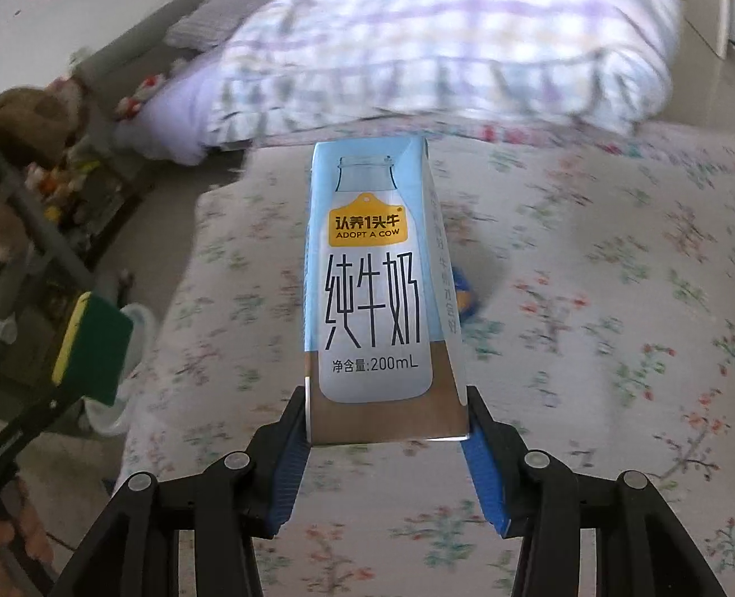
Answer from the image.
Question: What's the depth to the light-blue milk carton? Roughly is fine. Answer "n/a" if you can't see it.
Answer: 108 millimeters

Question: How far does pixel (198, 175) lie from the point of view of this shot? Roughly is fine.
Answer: 1278 millimeters

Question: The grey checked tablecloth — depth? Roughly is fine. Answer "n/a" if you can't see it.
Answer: n/a

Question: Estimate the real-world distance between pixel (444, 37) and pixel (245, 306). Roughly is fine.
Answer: 311 millimeters

